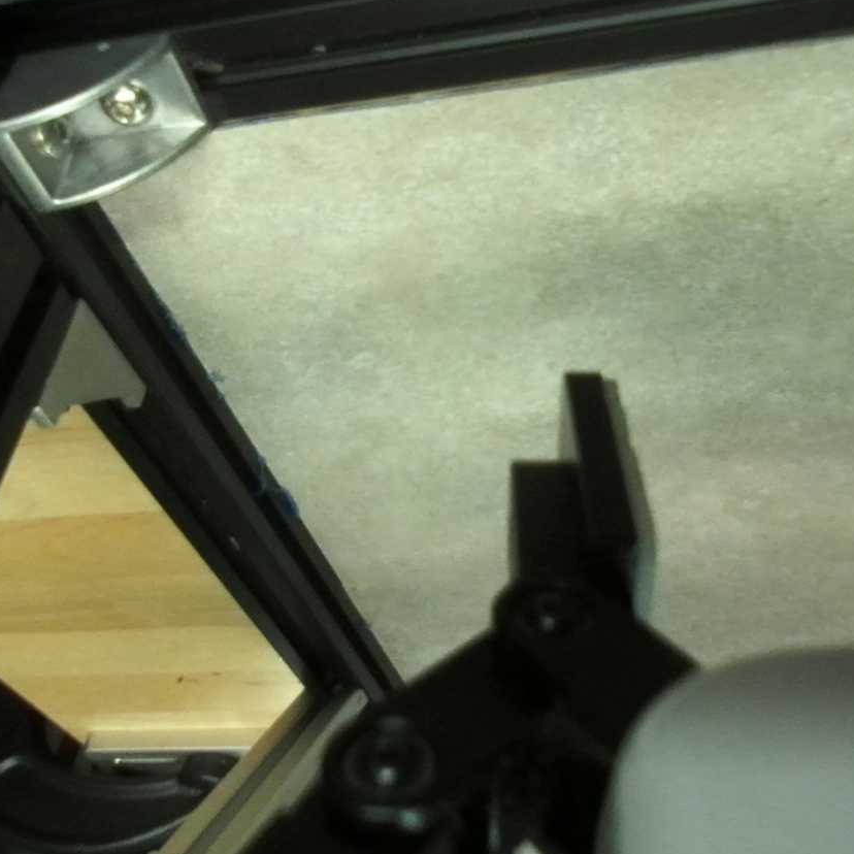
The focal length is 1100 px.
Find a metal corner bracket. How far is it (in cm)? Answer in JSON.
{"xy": [88, 140], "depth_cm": 19.5}
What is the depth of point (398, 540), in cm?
31.3
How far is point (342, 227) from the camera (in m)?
0.22
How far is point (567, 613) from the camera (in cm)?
10.6
